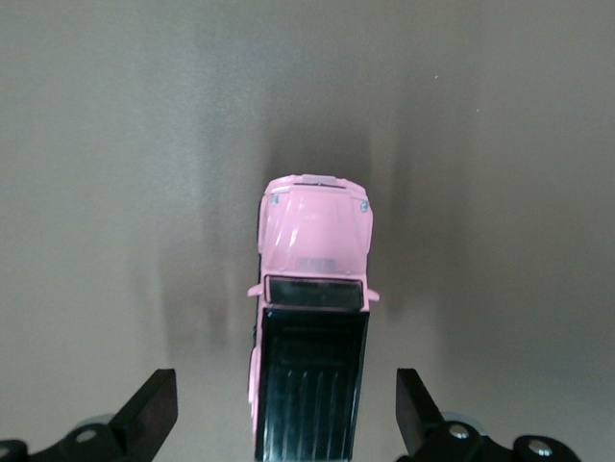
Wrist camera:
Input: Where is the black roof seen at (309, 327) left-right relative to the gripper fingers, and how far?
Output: right 10 millimetres
